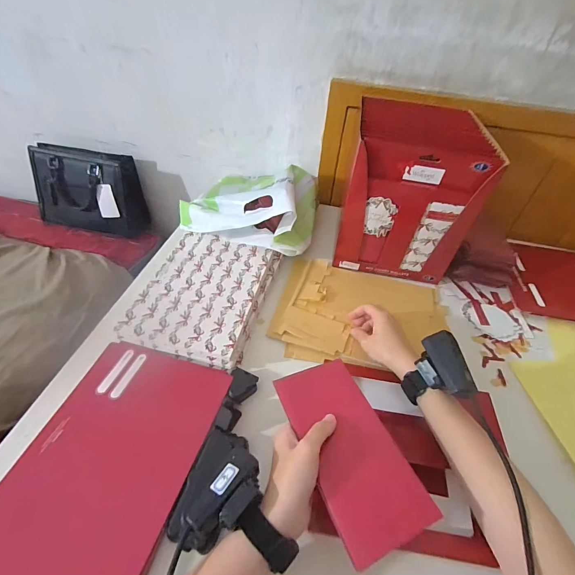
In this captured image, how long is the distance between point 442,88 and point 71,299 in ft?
2.79

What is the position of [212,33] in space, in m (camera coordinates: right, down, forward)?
(-0.148, -0.504, 0.622)

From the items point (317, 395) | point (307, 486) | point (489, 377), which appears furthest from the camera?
point (489, 377)

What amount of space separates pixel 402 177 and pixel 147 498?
55.5 cm

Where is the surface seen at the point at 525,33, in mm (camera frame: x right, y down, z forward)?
(402, -428, 524)

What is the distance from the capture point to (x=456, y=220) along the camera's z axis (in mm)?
497

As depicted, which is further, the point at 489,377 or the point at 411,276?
the point at 411,276

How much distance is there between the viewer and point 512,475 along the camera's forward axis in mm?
293

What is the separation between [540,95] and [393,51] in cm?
28.2

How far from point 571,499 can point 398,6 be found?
754 millimetres

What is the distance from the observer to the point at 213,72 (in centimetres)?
66.9

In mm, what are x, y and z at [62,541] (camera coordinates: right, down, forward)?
(-232, 263, 340)

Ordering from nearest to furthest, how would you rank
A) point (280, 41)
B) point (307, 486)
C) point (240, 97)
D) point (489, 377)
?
point (307, 486) < point (489, 377) < point (280, 41) < point (240, 97)

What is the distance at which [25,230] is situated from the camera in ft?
2.83

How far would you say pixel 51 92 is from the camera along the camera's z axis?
0.76 metres

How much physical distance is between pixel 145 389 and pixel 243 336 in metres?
0.15

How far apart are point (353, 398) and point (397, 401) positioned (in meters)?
0.10

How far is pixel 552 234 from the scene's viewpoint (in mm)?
734

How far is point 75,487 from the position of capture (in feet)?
1.20

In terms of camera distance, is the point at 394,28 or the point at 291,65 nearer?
the point at 394,28

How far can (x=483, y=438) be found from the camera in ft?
1.03

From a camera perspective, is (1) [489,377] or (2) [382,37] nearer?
(1) [489,377]

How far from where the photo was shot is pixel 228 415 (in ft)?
1.26
